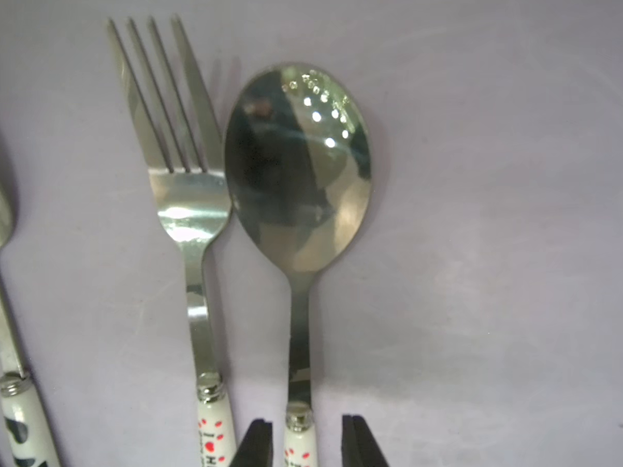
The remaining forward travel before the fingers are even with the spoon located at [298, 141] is 2.5cm.
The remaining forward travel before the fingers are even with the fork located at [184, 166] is 3.2cm.
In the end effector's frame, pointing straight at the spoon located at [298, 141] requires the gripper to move up.
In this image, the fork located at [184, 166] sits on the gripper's left.
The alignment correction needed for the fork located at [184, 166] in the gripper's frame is 3.4cm to the left and 6.2cm up.
